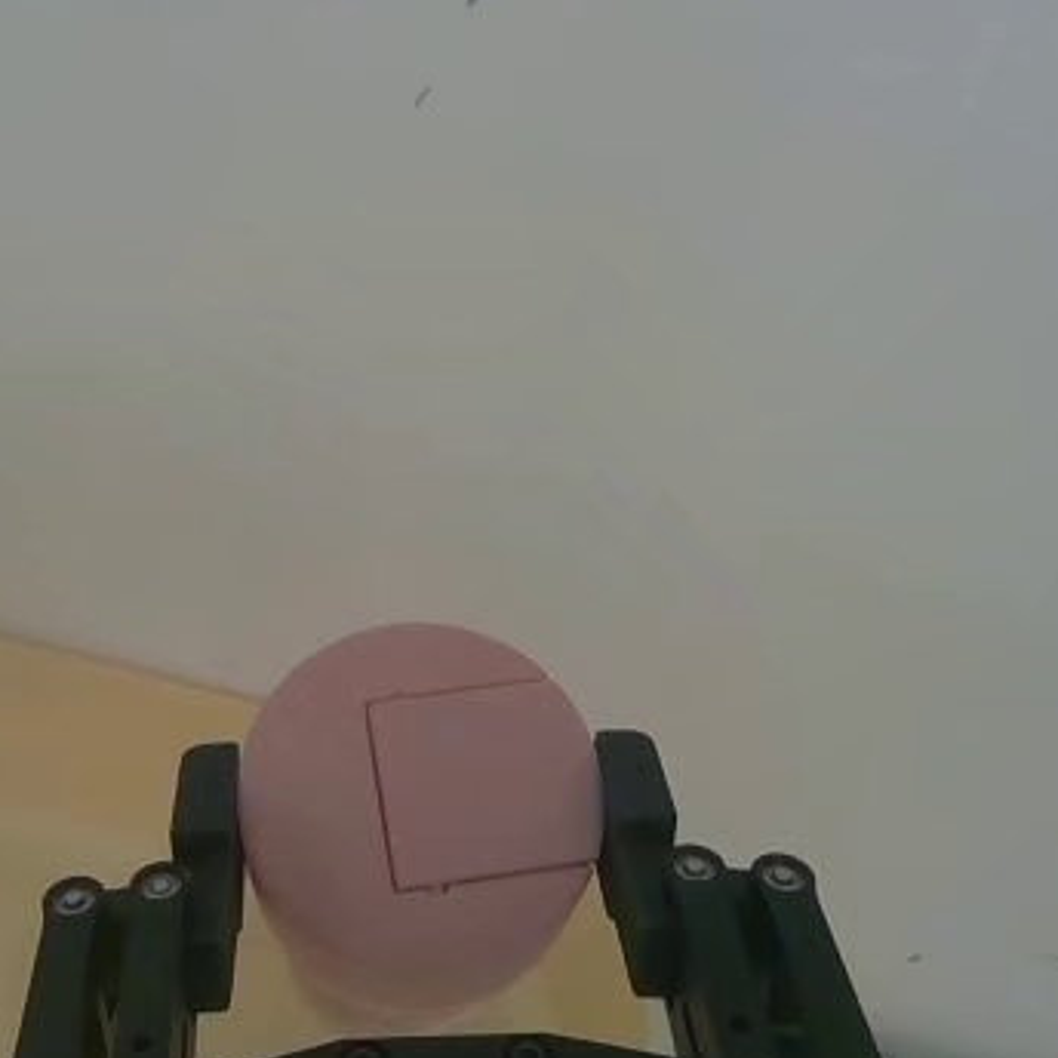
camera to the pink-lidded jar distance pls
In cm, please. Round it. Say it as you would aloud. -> sixteen centimetres
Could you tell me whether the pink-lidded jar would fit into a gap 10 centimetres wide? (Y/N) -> Y
